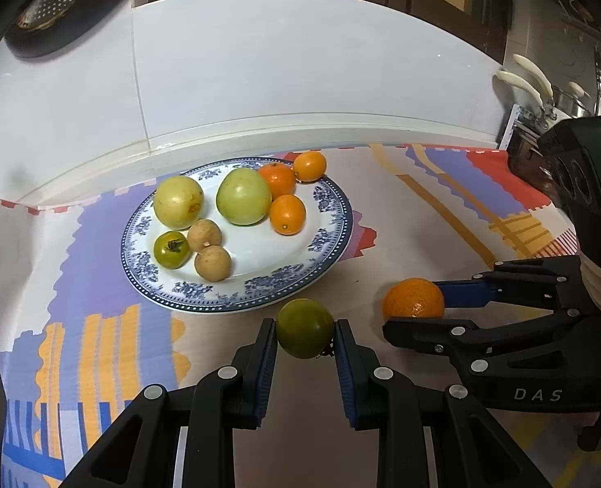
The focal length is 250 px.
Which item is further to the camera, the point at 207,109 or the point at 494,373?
the point at 207,109

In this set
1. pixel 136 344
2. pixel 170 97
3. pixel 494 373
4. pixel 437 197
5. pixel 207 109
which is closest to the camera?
pixel 494 373

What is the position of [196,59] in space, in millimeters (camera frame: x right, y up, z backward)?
(-120, 217, -215)

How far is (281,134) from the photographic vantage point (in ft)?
1.01

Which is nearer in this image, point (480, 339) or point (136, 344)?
point (480, 339)

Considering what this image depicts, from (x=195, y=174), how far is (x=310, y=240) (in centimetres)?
17.5

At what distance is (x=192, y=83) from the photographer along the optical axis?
235 millimetres

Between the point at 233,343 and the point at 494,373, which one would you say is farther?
the point at 233,343

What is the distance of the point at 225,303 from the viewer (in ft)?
0.50

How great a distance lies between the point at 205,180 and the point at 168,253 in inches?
5.29

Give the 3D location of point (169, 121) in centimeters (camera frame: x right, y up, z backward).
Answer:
(-16.2, 15.5, -25.5)

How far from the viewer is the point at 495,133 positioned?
0.44 metres

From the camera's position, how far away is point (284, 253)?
0.650ft

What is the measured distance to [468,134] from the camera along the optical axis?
1.369 feet

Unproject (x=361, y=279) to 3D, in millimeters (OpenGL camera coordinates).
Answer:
(46, -27, -185)

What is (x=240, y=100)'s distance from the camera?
0.894 ft

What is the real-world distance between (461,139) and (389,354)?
1.568ft

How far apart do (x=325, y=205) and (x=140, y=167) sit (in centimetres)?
23.8

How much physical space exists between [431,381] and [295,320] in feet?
0.33

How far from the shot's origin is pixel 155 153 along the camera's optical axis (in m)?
0.27

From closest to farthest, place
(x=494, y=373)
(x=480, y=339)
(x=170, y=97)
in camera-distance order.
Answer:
(x=494, y=373) → (x=480, y=339) → (x=170, y=97)

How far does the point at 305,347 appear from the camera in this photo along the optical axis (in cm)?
10.4

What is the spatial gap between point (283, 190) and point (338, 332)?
168mm
